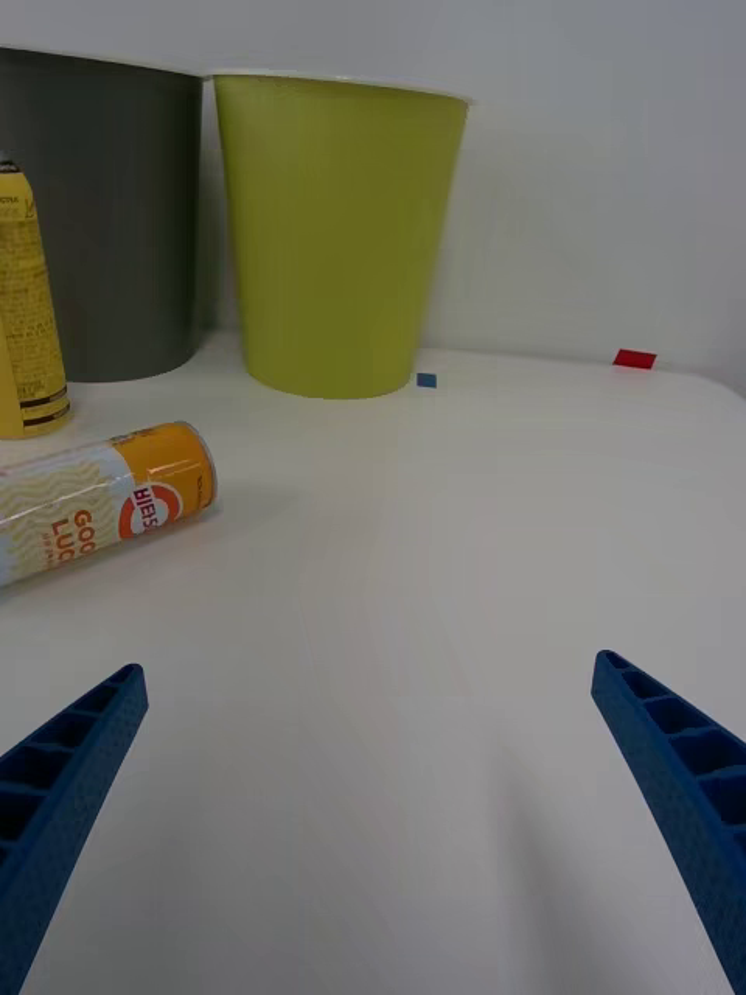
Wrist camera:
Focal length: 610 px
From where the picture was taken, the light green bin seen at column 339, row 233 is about four hundred forty-five millimetres away.
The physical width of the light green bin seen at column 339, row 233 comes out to one hundred sixty-nine millimetres.
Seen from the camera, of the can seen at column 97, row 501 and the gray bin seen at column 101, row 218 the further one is the gray bin.
